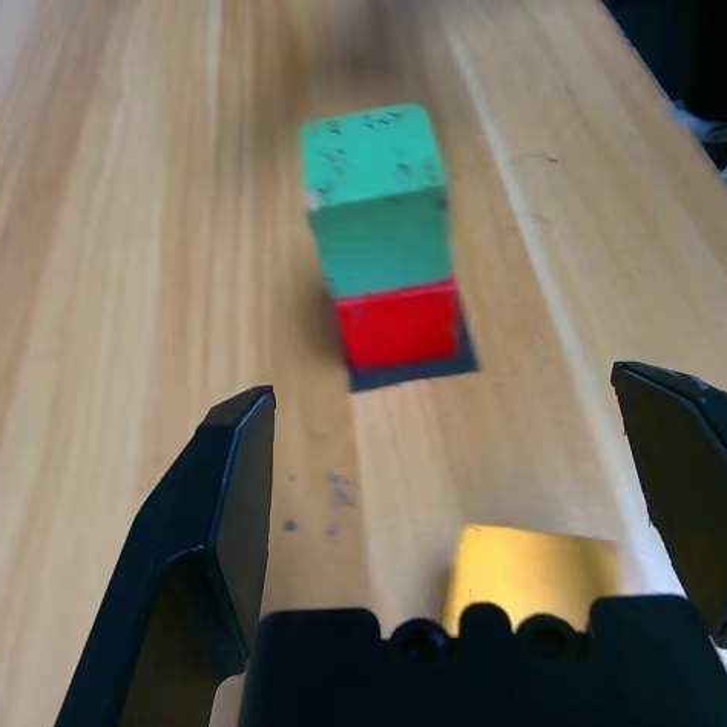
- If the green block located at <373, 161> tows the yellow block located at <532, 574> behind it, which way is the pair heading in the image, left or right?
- left
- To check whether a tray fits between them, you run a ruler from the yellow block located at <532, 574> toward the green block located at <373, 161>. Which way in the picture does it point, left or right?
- left
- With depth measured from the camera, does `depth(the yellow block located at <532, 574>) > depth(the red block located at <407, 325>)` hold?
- no
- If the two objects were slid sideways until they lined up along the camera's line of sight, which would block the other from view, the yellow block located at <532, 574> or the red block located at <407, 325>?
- the yellow block
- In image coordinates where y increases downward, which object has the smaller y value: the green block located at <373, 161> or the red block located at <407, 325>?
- the green block
